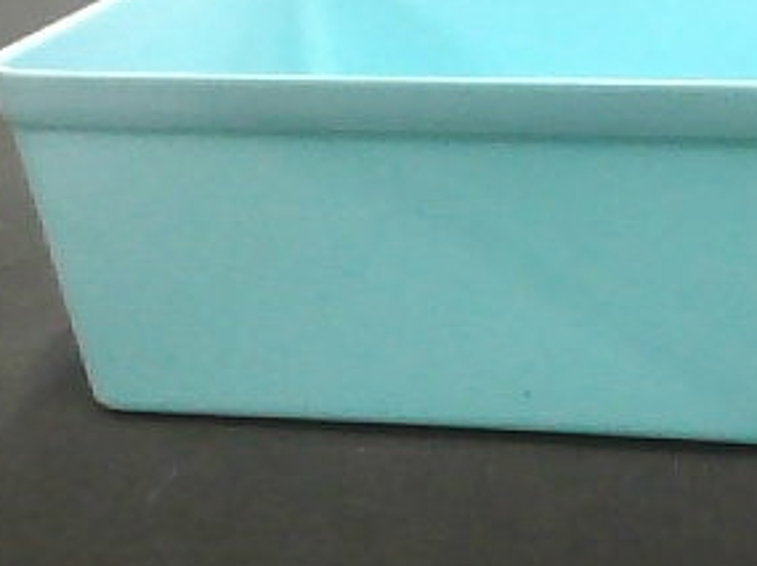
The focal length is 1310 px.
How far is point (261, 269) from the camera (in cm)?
33.6
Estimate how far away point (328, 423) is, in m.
0.353
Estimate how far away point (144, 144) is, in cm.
32.2
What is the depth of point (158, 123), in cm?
31.7
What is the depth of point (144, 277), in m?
0.340
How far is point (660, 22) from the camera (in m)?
0.524
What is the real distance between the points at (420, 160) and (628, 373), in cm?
7.6
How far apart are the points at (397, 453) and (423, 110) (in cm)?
9.7
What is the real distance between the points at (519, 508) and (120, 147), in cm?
13.3
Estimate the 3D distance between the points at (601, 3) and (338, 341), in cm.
23.7
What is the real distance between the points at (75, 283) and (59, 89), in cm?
5.5
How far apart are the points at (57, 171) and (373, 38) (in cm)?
23.3
